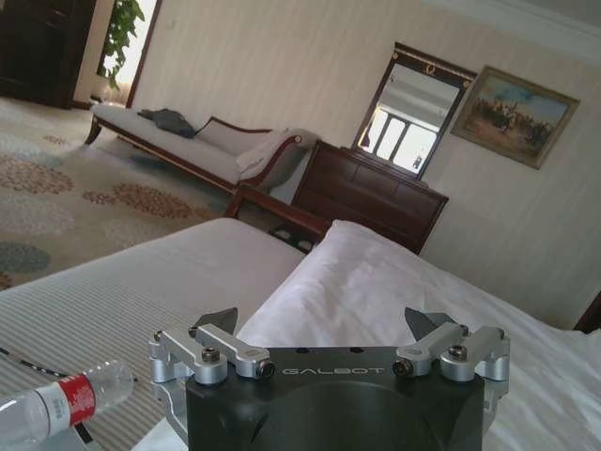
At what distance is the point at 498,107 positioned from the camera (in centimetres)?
306.8

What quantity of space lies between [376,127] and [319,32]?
0.99 meters

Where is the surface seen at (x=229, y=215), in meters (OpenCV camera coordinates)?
(-0.320, -0.063, 1.653)

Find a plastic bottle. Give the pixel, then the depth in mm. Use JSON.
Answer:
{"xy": [56, 405], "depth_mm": 454}

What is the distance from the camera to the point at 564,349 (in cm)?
123.1

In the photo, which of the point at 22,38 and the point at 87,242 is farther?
the point at 22,38

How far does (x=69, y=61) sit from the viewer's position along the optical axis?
388.8 centimetres

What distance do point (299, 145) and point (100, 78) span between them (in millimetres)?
3000

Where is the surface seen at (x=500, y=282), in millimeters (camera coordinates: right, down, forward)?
(1793, 473, 3298)

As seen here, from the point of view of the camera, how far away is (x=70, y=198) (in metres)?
2.16

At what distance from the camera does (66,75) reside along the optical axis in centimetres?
391.9

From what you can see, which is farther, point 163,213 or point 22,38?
point 22,38

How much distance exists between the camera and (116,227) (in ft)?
6.78

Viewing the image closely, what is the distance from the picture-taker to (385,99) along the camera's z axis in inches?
127.41

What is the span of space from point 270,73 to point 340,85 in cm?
67.1

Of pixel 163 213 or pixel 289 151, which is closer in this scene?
pixel 163 213

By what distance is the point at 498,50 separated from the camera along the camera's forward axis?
3.01 metres

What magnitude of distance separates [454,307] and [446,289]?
0.18 m
